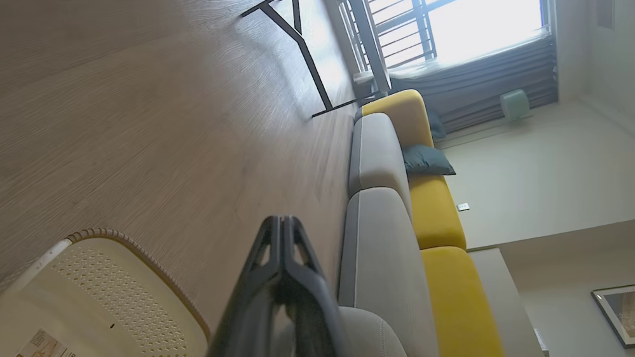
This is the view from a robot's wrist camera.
<question>Is the basket more than 10 cm from where the picture was taken? Reply YES or NO.</question>
<answer>YES</answer>
<question>Quick one: depth of the yellow backrest at x=440, y=215? Use a full sentence.</question>
<answer>The distance from the camera to the yellow backrest at x=440, y=215 is 226 cm.</answer>
<question>grey seat visible? Reply YES or NO.</question>
<answer>YES</answer>
